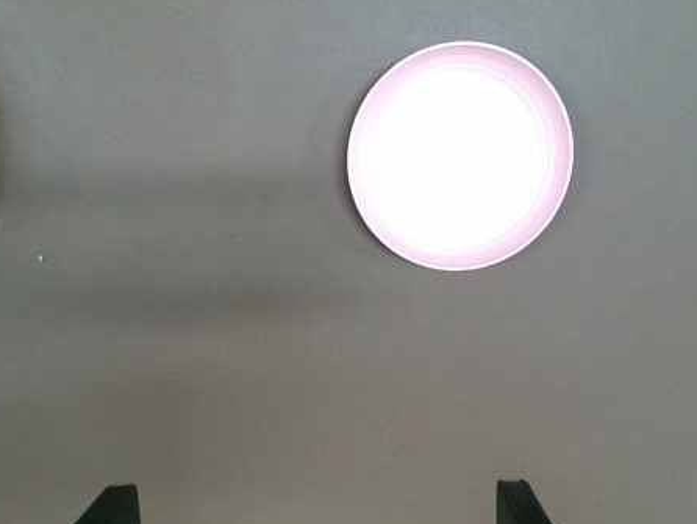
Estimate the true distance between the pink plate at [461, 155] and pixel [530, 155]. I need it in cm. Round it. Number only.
6

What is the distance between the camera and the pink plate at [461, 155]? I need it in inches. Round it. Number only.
21

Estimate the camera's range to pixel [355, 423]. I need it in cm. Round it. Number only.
62

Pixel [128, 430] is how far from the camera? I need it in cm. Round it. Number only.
62

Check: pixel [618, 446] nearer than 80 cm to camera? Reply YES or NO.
YES

